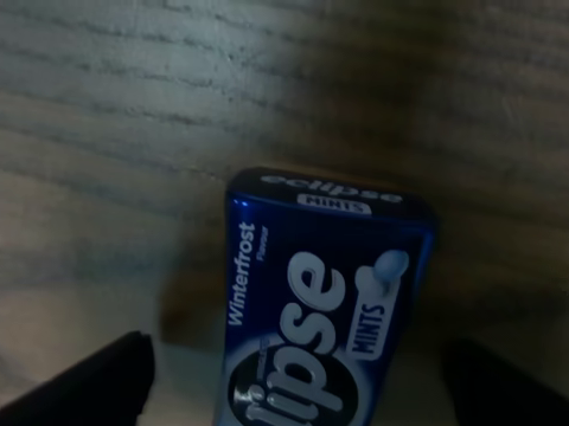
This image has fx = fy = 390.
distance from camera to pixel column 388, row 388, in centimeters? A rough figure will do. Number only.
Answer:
10
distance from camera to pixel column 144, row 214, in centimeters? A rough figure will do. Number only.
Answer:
9
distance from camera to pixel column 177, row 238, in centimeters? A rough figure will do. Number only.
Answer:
9
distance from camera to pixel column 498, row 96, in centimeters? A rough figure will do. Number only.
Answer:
8
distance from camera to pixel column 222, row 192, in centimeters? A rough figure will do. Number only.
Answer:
9
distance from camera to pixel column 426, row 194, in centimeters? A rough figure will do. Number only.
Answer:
8
